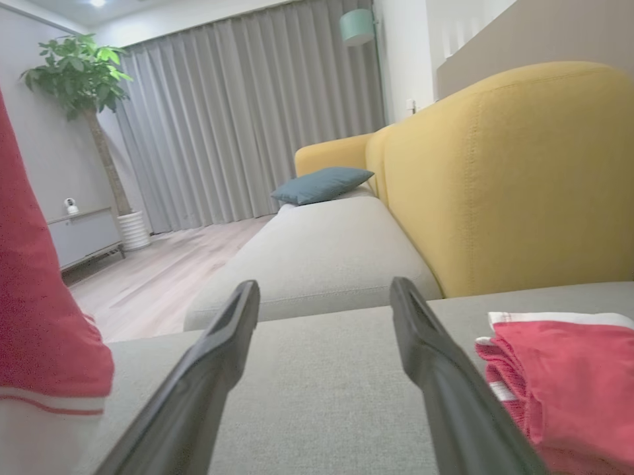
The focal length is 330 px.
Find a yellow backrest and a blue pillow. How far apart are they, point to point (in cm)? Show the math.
Yellow backrest: at (515, 169), depth ≈ 49.0 cm
Blue pillow: at (312, 189), depth ≈ 170.4 cm
Gap across the image ≈ 42.0 cm
Depth gap = 170.4 − 49.0 = 121.4 cm
Straight-line distance = √(gap across the image² + depth gap²) = √(42.0² + 121.4²) = 128.5 cm
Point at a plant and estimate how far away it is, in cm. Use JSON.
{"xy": [78, 76], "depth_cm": 275.7}
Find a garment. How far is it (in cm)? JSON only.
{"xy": [618, 413], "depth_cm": 19.4}
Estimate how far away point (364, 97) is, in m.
3.41
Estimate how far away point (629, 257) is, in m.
0.53
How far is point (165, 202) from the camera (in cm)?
393.6
